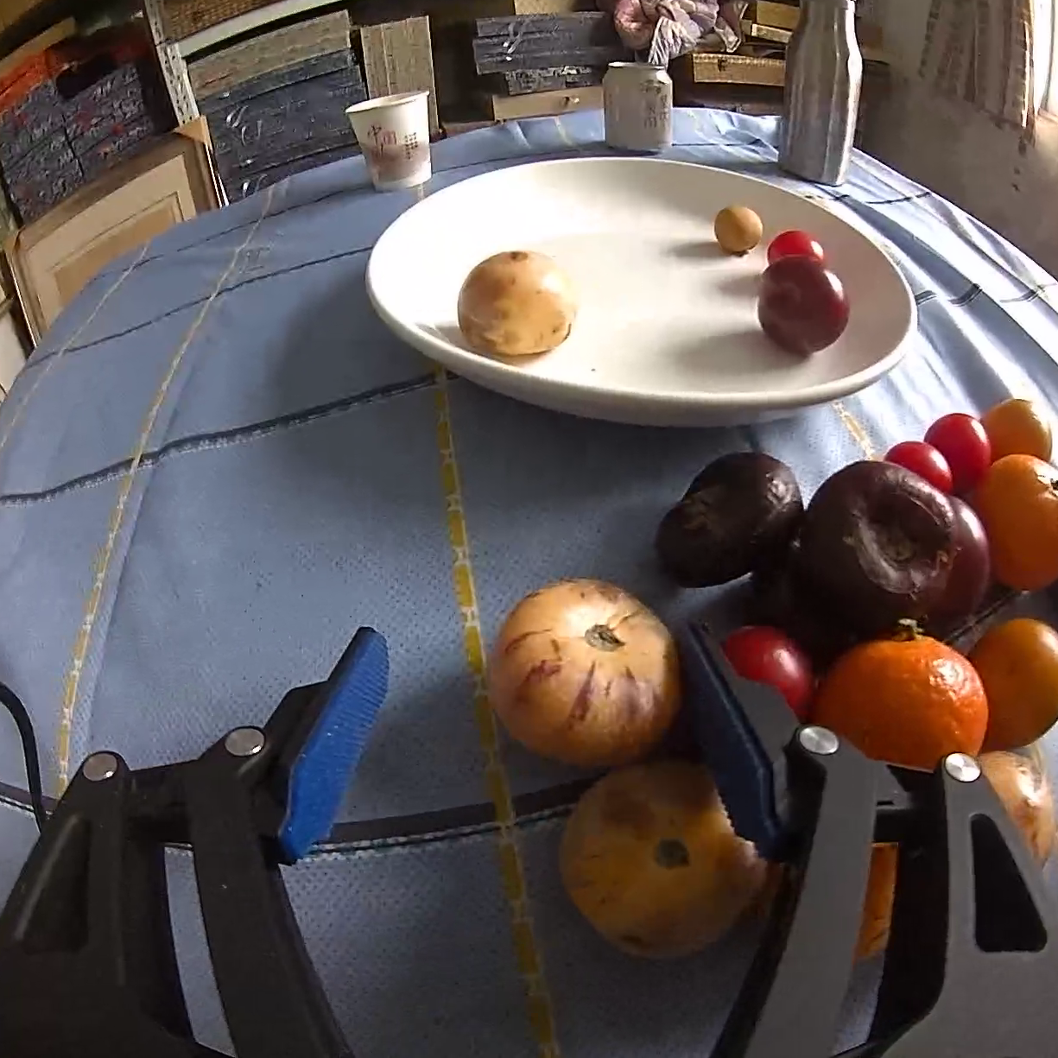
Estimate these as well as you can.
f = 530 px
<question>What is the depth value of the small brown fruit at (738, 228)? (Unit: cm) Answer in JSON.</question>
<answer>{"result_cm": 24}</answer>
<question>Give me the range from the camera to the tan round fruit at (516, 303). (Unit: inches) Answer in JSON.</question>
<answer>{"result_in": 7}</answer>
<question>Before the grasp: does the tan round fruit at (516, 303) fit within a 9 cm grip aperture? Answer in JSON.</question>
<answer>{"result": true}</answer>
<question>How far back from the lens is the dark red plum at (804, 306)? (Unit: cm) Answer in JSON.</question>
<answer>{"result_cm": 17}</answer>
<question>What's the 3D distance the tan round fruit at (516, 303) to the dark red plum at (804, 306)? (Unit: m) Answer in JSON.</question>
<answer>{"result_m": 0.11}</answer>
